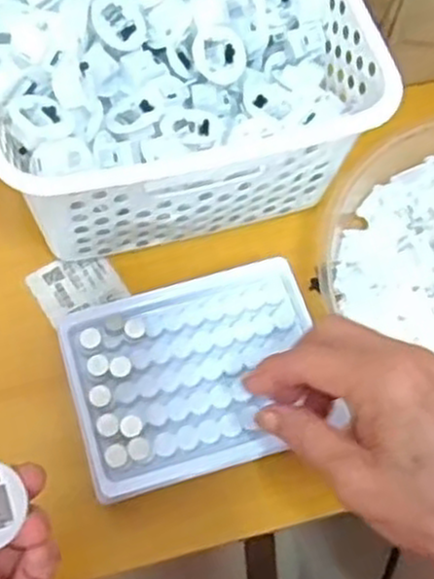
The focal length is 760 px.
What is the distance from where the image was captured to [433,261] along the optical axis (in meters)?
0.453

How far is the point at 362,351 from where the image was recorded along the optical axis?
0.318 metres

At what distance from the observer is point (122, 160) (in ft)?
1.226

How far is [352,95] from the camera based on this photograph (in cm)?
42.4

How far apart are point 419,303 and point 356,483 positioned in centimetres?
16.3

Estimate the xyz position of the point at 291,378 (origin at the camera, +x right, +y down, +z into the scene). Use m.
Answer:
(0.032, 0.038, 0.333)

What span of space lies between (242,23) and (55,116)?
0.466ft

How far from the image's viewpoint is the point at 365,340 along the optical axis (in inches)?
12.70

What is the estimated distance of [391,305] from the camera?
439 millimetres

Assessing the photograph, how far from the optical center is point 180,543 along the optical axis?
0.409 metres

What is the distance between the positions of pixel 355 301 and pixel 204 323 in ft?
0.297

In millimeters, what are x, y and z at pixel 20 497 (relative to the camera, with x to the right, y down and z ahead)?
(-76, 80, 291)

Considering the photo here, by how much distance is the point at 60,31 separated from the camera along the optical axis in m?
0.378

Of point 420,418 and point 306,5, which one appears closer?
point 420,418

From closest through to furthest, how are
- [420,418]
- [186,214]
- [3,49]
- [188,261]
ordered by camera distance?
[420,418], [3,49], [186,214], [188,261]

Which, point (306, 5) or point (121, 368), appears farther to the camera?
point (306, 5)

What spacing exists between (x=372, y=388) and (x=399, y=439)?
0.021 metres

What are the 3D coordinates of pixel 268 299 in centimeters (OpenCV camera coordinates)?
(2.8, 0.5, 42.1)

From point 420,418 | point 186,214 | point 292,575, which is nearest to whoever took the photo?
point 420,418

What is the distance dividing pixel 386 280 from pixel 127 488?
189 millimetres

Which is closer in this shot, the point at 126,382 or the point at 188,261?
the point at 126,382

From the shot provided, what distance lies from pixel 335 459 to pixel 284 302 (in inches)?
4.73

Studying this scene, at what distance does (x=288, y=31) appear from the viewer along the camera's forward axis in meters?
0.449
